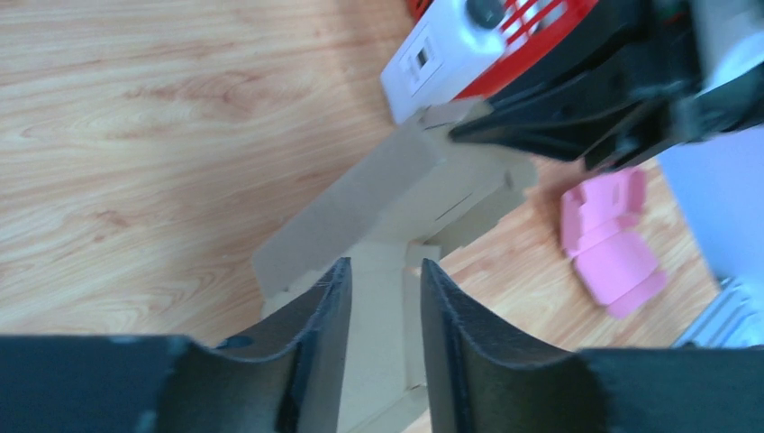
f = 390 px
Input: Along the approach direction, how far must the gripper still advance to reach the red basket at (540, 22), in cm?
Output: About 30.1 cm.
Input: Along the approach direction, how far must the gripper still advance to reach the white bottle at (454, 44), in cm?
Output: About 27.0 cm.
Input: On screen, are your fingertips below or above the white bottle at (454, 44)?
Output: Below.
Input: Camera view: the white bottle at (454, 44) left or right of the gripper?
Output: Right.
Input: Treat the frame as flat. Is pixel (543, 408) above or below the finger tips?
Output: Below.
